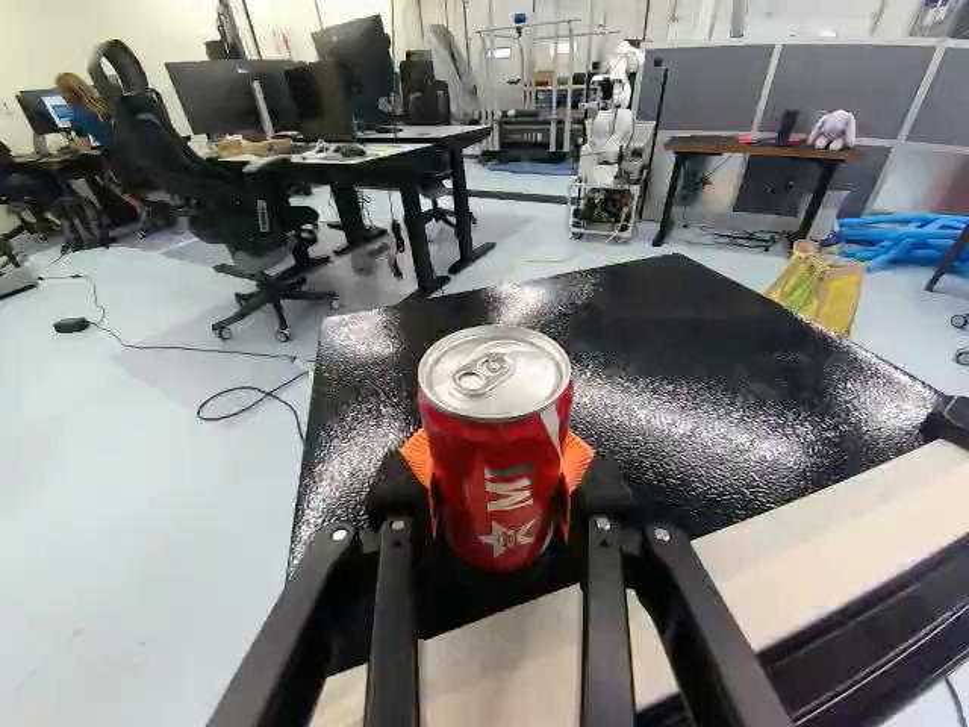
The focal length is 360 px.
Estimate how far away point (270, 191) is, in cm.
157.2
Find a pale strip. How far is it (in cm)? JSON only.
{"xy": [816, 553], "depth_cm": 18.1}
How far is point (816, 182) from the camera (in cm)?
242.6
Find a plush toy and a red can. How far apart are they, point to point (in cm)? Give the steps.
Plush toy: at (833, 129), depth ≈ 201.2 cm
Red can: at (498, 453), depth ≈ 12.1 cm
Offset in the image plane ≈ 241.1 cm
Depth offset = 201.2 − 12.1 = 189.1 cm
Total distance = √(offset in the image plane² + depth offset²) = √(241.1² + 189.1²) = 306.4 cm
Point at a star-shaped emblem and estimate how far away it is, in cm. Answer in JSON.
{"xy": [507, 538], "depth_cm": 15.4}
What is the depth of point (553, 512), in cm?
16.3
